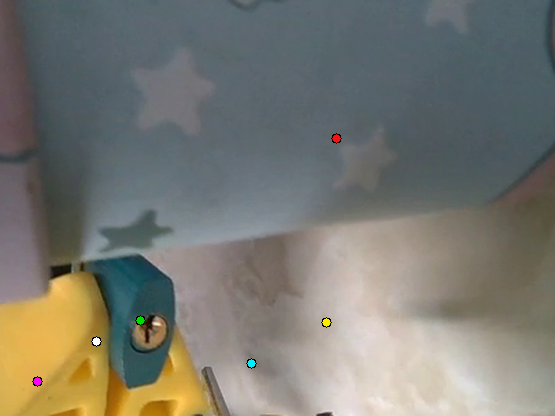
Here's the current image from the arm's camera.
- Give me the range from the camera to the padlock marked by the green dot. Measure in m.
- 0.105 m
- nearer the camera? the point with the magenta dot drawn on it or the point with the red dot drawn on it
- the point with the red dot drawn on it
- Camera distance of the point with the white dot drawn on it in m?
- 0.106 m
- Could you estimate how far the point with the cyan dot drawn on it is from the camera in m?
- 0.223 m
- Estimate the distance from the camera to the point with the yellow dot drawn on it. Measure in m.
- 0.154 m
